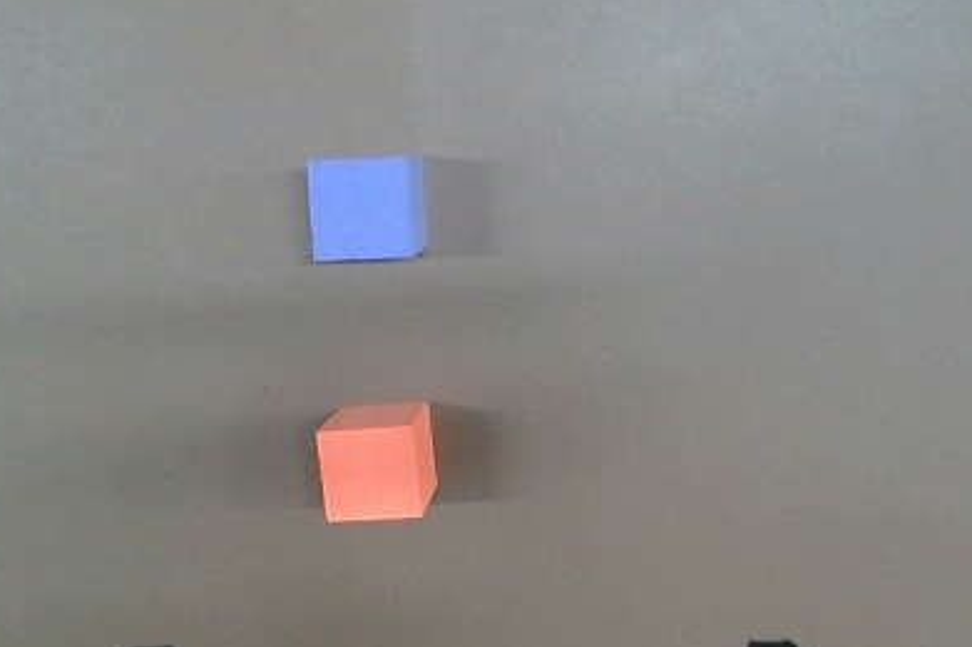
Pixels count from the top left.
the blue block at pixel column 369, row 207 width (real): 67 millimeters
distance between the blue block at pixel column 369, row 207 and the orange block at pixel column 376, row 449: 151 millimeters
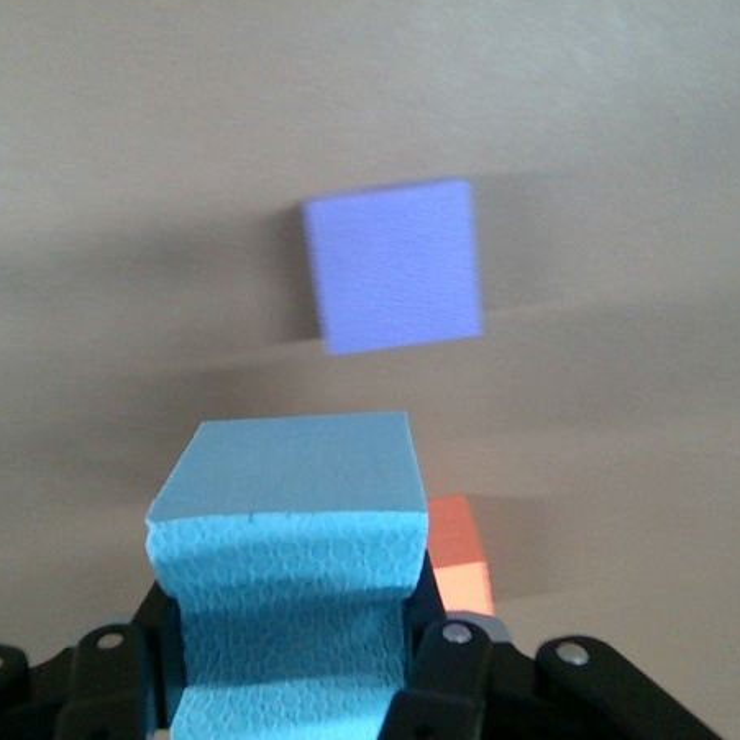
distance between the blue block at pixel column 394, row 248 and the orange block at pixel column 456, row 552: 151 millimeters
